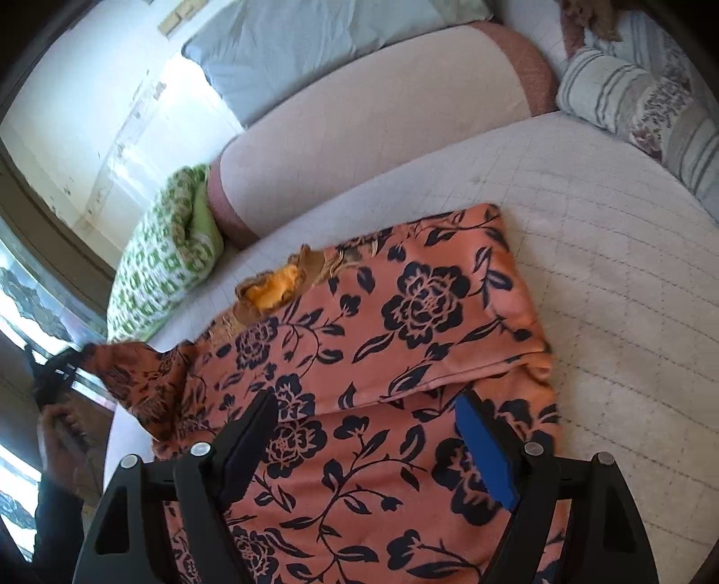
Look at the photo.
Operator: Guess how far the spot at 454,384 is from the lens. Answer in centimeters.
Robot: I'd say 15.6 cm.
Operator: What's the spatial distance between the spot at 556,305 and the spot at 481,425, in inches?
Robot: Estimated: 5.8 in.
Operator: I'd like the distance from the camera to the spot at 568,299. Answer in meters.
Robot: The camera is 0.170 m from the spot at 568,299.
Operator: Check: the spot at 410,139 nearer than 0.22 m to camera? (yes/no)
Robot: No.
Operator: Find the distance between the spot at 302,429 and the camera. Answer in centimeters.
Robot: It's 18.7 cm away.
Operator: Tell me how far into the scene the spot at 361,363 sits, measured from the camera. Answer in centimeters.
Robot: 19.1 cm.
